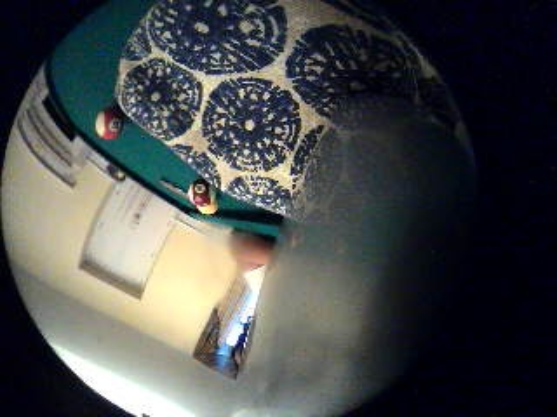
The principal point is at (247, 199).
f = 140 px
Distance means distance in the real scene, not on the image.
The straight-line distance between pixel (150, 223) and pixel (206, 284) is one hundred sixty centimetres.
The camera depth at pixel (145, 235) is two hundred seventeen centimetres.
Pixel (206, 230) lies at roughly two hundred fifty-seven centimetres from the camera.
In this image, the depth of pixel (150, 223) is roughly two hundred twenty-four centimetres.
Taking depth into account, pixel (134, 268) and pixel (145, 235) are seventy-six centimetres apart.
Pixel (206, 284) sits two hundred twenty-five centimetres from the camera.
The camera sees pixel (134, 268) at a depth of one hundred ninety-nine centimetres.
